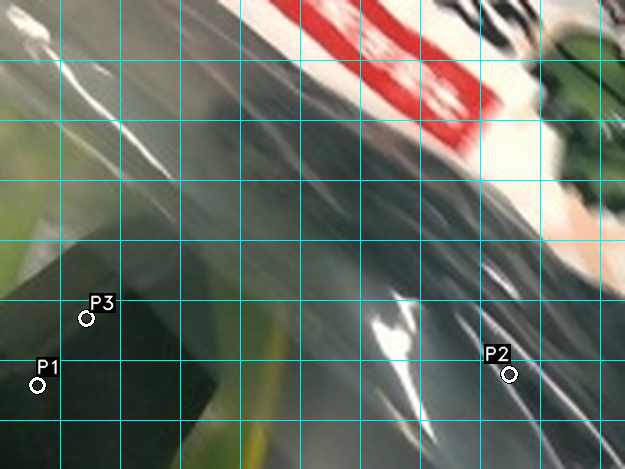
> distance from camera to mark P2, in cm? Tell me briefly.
Mark P2 appears at a camera distance of 8.1 cm.
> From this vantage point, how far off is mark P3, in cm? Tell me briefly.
Seen from the camera, mark P3 lies at a depth of 7.6 cm.
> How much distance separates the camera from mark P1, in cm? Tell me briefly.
The distance from the camera to mark P1 is 6.8 cm.
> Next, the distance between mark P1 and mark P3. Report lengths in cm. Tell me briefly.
Mark P1 and mark P3 sit about 0.9 cm from each other.
